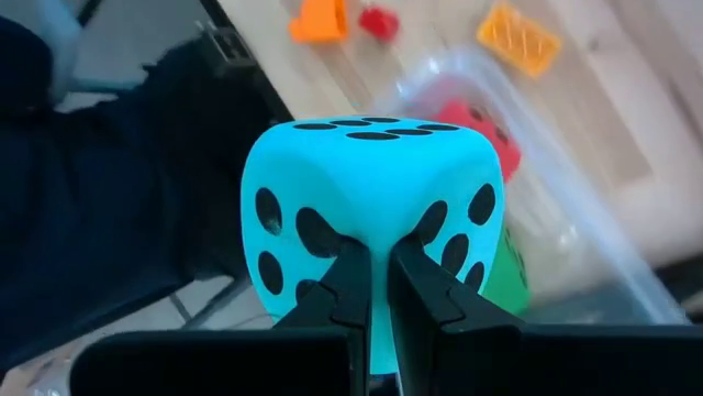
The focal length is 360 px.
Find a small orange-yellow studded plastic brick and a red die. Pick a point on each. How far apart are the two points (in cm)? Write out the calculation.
Small orange-yellow studded plastic brick: pixel (511, 34), depth ≈ 30.6 cm
Red die: pixel (379, 22), depth ≈ 33.4 cm
Difference across the image ≈ 11.4 cm
Depth difference = 33.4 − 30.6 = 2.8 cm
Straight-line distance = √(difference across the image² + depth difference²) = √(11.4² + 2.8²) = 11.7 cm
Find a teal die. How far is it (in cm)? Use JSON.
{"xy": [371, 179], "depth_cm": 10.3}
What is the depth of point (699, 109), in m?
0.290
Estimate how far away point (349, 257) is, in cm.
8.8
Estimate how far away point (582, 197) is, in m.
0.341
